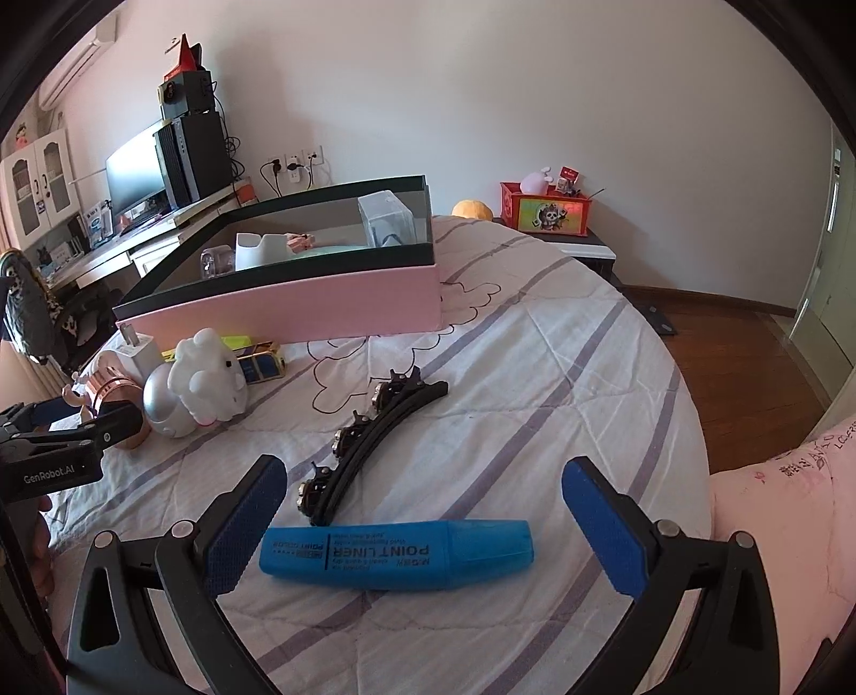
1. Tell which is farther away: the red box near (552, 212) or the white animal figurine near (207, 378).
the red box
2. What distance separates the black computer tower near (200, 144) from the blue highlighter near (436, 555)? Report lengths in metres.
1.458 m
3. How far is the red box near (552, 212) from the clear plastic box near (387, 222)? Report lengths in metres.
1.104 m
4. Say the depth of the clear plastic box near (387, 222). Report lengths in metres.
0.220 m
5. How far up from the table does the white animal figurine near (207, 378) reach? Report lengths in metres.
0.047 m
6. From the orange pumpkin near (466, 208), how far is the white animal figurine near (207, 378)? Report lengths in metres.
1.091 m
